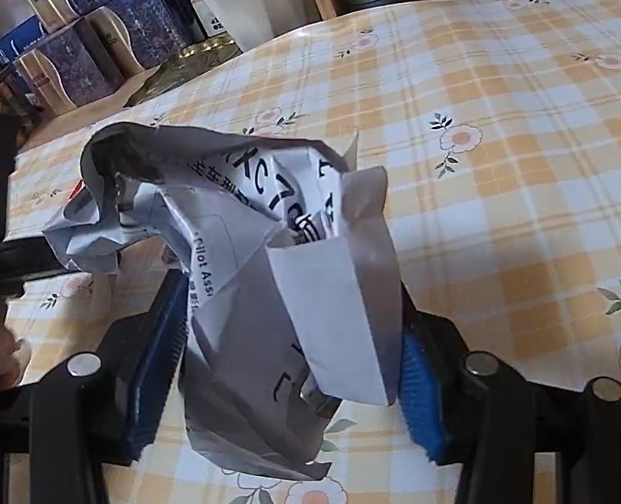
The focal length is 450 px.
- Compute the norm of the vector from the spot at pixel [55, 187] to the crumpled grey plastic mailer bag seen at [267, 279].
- About 498 mm.
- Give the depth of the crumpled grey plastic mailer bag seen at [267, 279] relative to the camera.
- About 99 mm.
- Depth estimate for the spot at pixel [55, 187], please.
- About 484 mm.
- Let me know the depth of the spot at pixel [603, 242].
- About 198 mm.
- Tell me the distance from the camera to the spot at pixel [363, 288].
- About 85 mm.
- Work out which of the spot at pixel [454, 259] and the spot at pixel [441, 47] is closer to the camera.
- The spot at pixel [454, 259].
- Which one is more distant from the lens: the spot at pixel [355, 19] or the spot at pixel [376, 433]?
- The spot at pixel [355, 19].
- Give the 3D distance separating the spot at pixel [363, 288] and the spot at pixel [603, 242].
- About 182 mm.
